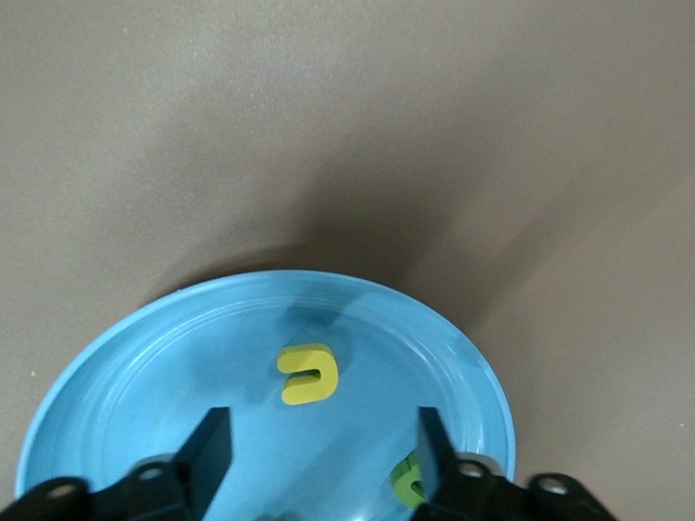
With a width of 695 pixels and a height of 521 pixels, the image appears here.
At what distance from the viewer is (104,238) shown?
0.155m

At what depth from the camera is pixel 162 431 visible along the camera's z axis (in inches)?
6.88

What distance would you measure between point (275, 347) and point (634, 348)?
0.176m

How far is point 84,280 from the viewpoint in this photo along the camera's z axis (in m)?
0.157

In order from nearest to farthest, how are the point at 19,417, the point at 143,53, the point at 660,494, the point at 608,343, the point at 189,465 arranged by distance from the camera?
the point at 189,465, the point at 143,53, the point at 19,417, the point at 608,343, the point at 660,494

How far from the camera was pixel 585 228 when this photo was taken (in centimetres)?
18.5

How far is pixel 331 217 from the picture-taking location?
16.6 cm

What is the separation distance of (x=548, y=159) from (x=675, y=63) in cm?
6.4

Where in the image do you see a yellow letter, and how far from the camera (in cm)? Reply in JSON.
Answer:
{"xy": [308, 372], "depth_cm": 17.6}

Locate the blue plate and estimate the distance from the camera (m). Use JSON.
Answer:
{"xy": [130, 369], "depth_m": 0.161}

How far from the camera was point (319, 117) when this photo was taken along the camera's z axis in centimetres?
15.5

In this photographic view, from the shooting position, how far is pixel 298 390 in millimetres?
171

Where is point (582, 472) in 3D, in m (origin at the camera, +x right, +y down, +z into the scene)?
(0.125, 0.112, 0.224)

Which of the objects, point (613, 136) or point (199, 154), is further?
point (613, 136)

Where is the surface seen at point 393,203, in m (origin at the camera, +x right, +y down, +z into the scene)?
(0.017, -0.025, 0.168)

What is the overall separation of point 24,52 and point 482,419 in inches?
8.53

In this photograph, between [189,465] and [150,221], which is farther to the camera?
[150,221]

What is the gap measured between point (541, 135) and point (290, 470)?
0.592 feet

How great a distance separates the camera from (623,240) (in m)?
0.190

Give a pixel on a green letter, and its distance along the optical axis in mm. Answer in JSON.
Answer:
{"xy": [407, 479], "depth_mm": 193}
